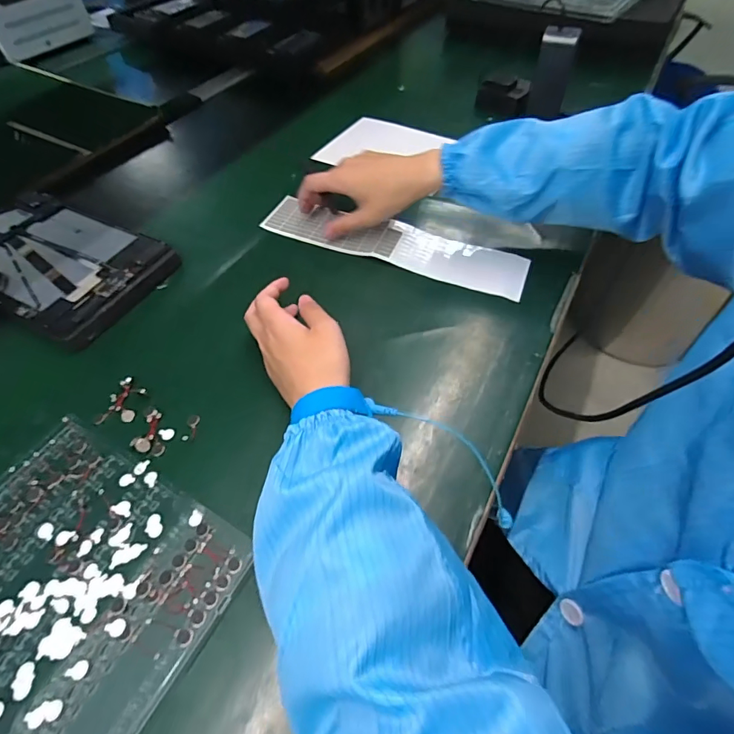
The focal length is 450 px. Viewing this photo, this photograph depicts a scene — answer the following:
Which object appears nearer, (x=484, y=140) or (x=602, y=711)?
(x=602, y=711)

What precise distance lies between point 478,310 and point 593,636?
296 millimetres

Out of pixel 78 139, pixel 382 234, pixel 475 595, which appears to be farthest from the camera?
pixel 78 139

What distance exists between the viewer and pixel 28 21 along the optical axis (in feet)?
2.686

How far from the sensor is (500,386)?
16.48 inches

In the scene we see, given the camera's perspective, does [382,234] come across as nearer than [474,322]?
No

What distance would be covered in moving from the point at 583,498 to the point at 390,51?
3.216 feet

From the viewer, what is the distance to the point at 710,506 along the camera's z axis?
27.7 cm

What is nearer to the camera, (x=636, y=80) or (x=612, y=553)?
(x=612, y=553)

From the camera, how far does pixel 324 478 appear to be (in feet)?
0.955

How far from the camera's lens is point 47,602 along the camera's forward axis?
1.066 ft

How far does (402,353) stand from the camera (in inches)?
17.31

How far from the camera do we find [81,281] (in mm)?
475

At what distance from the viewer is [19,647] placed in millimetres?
312

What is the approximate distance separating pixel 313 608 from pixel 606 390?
1.309 meters

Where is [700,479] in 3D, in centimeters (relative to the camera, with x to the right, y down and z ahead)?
(20.4, 6.6, 28.5)

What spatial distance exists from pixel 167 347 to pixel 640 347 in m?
1.322

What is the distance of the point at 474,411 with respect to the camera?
40.3 cm

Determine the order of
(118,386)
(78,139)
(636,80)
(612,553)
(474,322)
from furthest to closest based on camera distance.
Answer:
(636,80), (78,139), (474,322), (118,386), (612,553)

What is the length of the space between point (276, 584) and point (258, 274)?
32.1 centimetres

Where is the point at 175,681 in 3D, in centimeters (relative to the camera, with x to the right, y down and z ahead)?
(-11.6, 18.7, 30.1)

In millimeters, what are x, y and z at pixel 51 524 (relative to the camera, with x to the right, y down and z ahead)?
(-235, 115, 354)

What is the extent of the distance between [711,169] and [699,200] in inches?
1.01
